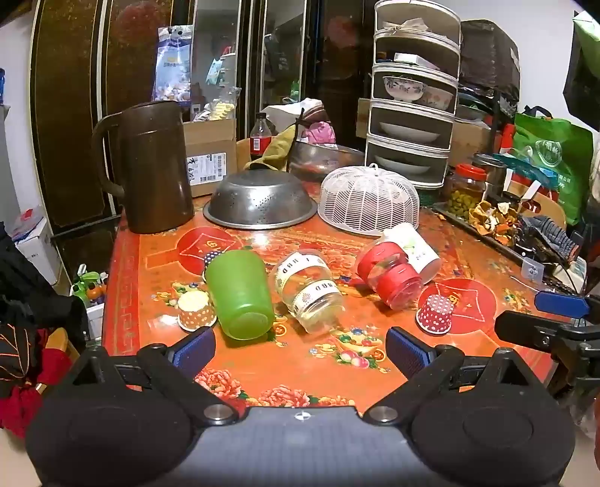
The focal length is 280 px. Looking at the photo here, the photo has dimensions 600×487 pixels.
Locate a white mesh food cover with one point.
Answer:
(369, 202)

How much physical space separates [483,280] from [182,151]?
2.006ft

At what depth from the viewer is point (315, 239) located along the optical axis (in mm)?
492

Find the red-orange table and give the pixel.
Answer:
(300, 367)

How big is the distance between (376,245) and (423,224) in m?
0.307

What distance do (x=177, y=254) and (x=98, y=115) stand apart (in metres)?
0.819

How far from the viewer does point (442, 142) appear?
0.605m

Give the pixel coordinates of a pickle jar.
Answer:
[467, 187]

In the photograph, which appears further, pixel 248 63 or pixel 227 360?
pixel 248 63

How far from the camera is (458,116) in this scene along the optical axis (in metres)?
0.817

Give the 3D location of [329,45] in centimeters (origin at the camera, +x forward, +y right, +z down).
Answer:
(101.6, 14.0, -104.6)

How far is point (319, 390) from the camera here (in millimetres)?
244

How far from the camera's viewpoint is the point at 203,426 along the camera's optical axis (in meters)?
0.055

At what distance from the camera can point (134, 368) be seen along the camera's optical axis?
0.079 metres

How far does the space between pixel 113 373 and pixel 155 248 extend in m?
0.425

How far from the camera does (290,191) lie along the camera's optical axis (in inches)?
21.92

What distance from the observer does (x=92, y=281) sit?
35.34 inches

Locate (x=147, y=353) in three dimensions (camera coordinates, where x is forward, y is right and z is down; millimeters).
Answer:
(85, -54, 32)

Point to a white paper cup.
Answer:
[413, 247]

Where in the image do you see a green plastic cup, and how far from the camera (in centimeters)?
(240, 294), 26.8 centimeters

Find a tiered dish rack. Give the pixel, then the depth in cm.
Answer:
[413,94], 51.7 cm

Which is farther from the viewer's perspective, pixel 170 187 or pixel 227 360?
pixel 170 187

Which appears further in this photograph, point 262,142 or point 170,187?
point 262,142
